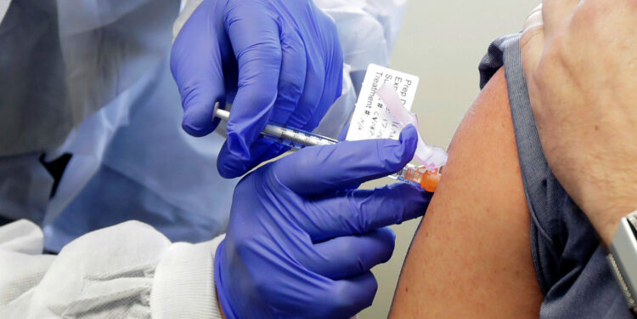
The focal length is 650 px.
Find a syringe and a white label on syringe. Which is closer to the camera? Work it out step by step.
Syringe: at (318, 139), depth ≈ 36.0 cm
White label on syringe: at (375, 109), depth ≈ 32.7 cm
Depths: 32.7 < 36.0
Answer: white label on syringe
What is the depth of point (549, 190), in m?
0.27
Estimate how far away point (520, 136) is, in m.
0.29
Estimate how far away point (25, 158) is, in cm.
40.9
